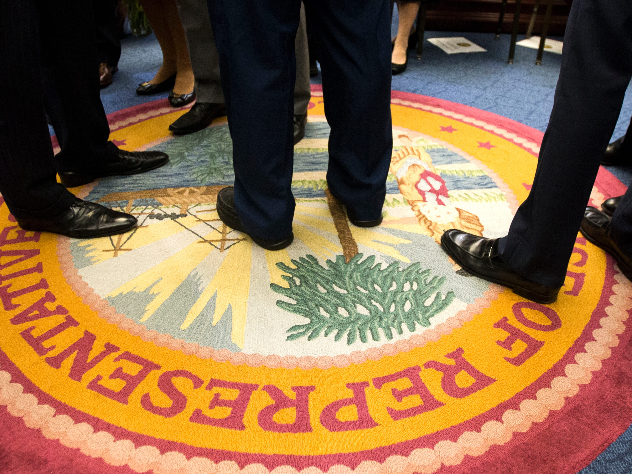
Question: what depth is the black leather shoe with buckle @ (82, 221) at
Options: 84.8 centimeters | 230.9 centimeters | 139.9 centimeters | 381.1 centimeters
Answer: 139.9 centimeters

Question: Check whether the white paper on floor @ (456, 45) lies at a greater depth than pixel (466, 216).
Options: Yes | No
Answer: Yes

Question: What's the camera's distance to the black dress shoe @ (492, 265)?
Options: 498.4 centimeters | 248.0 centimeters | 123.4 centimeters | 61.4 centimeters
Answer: 123.4 centimeters

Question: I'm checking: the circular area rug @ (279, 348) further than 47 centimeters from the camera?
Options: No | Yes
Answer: Yes

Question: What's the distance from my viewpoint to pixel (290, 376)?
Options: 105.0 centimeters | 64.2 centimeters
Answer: 105.0 centimeters

